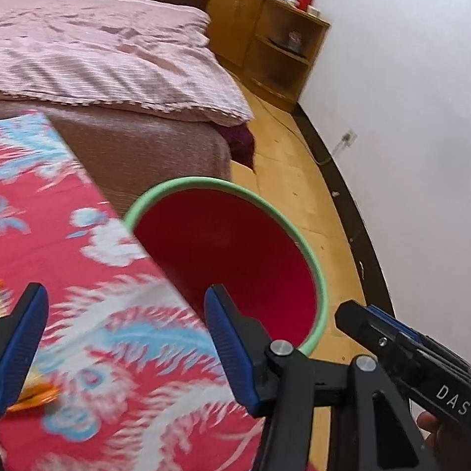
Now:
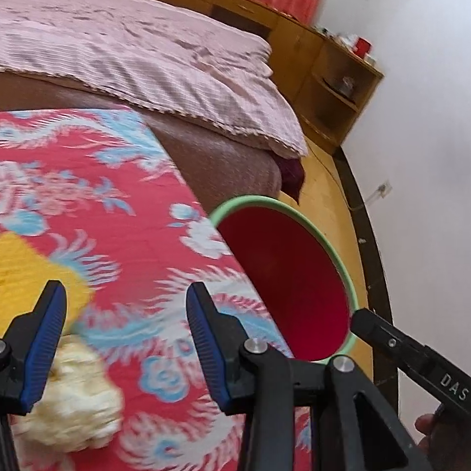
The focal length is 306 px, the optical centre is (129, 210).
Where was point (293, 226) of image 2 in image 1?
[236, 203]
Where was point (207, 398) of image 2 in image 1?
[125, 433]
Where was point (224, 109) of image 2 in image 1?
[152, 87]
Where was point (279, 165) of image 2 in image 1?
[223, 135]
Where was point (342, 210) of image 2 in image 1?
[310, 167]
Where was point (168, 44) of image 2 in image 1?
[92, 33]
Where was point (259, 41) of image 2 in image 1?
[195, 12]
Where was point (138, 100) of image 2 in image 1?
[60, 97]
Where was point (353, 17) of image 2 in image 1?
out of view
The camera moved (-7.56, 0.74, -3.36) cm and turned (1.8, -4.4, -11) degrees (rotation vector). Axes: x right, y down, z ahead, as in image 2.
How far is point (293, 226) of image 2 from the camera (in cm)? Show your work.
Match in image 1: (236, 203)
Lens distortion: too large to triangulate
Depth by eye ~ 40.0 cm
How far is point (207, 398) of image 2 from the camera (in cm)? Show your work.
Match in image 1: (125, 433)
Lens distortion: too large to triangulate
Depth by eye ~ 18.7 cm
